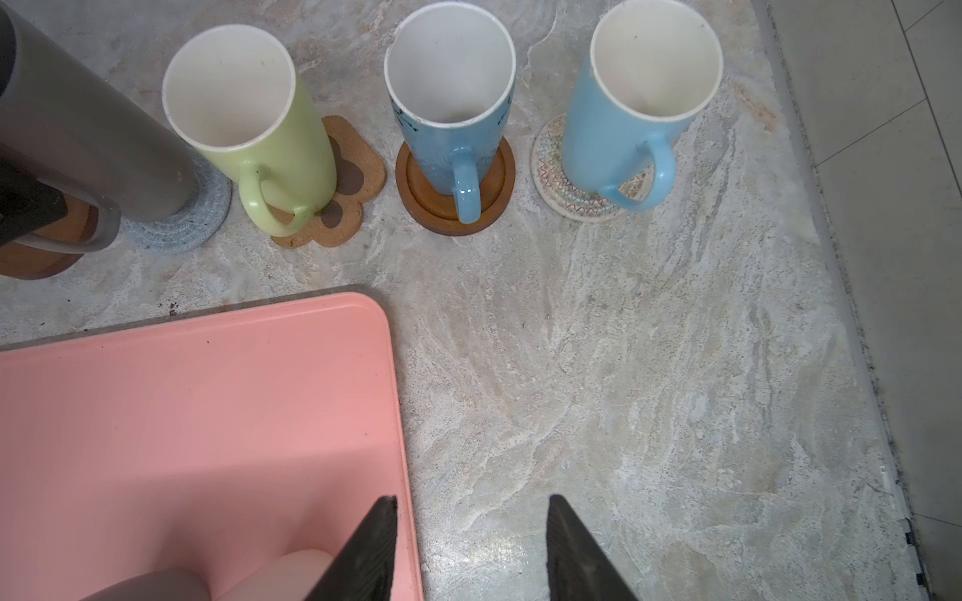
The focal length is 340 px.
Please identify which of the wooden disc and the green cup at pixel 306,157 is nearest the camera.
green cup
What gripper opening do I need for the green cup at pixel 306,157 in millimetres?
74
For this photo, is the beige coaster at pixel 551,177 or the pale blue cup at pixel 598,139 closer to the camera?
pale blue cup
From where the camera stands, is the blue-grey coaster at pixel 177,230 or the dark grey cup at pixel 89,129 closer?
dark grey cup
distance camera the paw coaster at pixel 359,182
In millimetres, please.
311
